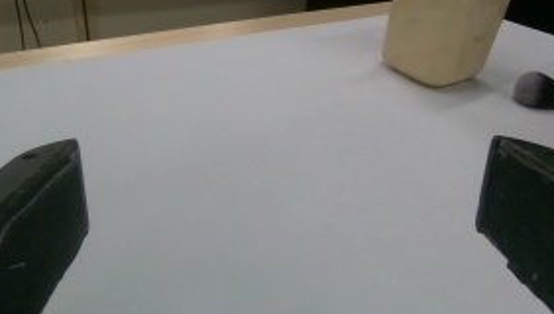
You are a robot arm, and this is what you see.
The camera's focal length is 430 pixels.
> Between the spot at pixel (8, 236) and the spot at pixel (407, 154), which is further from where the shot was taken? Use a full sentence.
Of the spot at pixel (407, 154) and the spot at pixel (8, 236), the more remote from the camera is the spot at pixel (407, 154).
> What's the depth to the spot at pixel (20, 175)? Use a full sentence.
The spot at pixel (20, 175) has a depth from the camera of 7.2 centimeters.
> Which is farther out, the spot at pixel (311, 169) or the spot at pixel (478, 103)? Use a full sentence.
When the spot at pixel (311, 169) and the spot at pixel (478, 103) are compared by camera distance, the farther is the spot at pixel (478, 103).
> For my depth test, please say which of the spot at pixel (26, 144) and the spot at pixel (8, 279) is the farther object. Use a full sentence.
Out of the spot at pixel (26, 144) and the spot at pixel (8, 279), the one further from the camera is the spot at pixel (26, 144).
